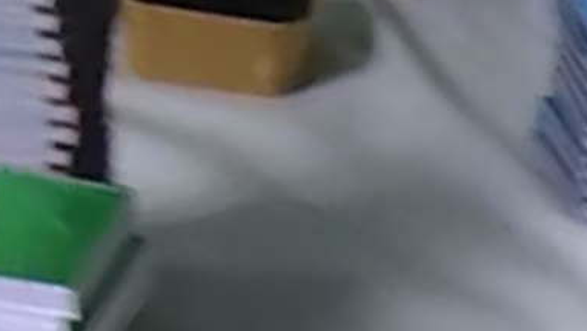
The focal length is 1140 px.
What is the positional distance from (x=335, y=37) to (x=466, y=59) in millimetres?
123

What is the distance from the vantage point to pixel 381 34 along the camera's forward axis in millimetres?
1025

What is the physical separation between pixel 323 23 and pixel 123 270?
55.2 cm

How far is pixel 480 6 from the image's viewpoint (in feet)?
3.73

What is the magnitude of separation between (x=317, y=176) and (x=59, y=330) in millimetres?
403

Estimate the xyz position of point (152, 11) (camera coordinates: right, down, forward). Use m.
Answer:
(-0.118, -0.130, 0.973)

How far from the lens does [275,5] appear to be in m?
1.04

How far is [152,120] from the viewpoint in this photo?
862 mm

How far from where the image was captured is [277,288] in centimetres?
66.7

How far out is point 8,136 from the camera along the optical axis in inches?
24.17

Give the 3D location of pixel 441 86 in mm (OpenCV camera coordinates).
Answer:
(128, -67, 977)

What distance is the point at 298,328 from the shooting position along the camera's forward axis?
2.104ft

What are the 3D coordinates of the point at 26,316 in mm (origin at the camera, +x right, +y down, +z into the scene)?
(-98, 56, 442)

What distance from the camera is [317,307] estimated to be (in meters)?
0.67

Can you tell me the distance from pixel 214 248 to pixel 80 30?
0.642 ft

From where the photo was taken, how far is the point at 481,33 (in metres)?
1.07
